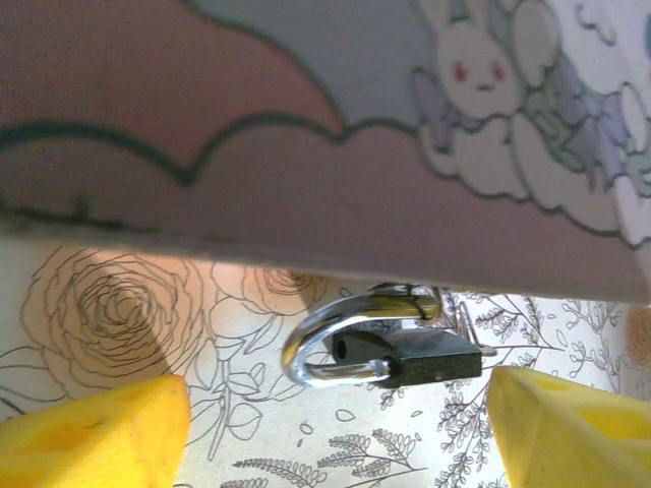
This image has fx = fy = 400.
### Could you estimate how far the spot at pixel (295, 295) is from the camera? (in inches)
4.4 inches

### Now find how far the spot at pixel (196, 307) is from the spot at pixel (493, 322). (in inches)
4.5 inches

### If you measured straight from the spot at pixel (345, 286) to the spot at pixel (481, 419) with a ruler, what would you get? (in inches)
3.2 inches

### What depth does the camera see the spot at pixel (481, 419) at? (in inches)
5.9 inches

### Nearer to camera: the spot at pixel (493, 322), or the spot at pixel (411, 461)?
the spot at pixel (411, 461)

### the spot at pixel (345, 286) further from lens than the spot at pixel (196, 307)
yes

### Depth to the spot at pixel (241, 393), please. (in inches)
4.1 inches

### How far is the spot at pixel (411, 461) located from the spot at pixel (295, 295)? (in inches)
2.8 inches

